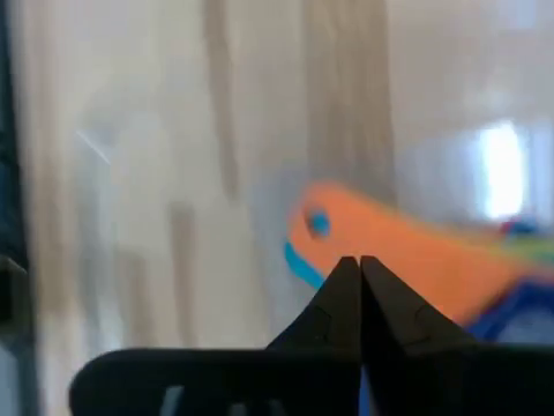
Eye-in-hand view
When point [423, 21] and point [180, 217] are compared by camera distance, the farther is point [180, 217].
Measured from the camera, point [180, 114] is 22.3cm away.
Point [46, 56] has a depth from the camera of 24.5cm.
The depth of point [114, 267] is 23.9cm.
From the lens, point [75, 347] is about 24.9cm away.
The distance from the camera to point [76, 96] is 24.1cm.
